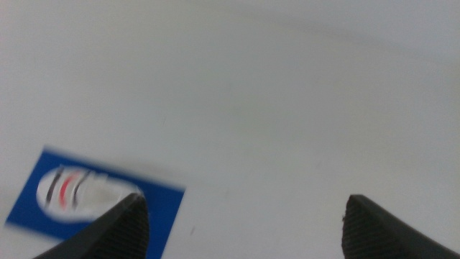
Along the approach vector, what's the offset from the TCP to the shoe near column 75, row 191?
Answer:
24.3 cm
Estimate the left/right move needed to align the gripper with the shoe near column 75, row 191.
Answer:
19.4 cm to the left
